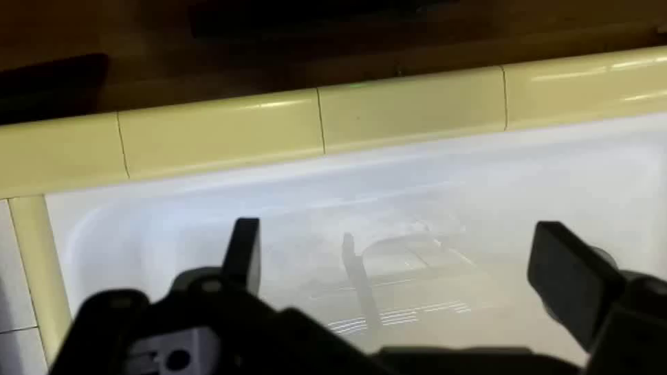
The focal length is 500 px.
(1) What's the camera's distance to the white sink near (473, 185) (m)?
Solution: 0.622 m
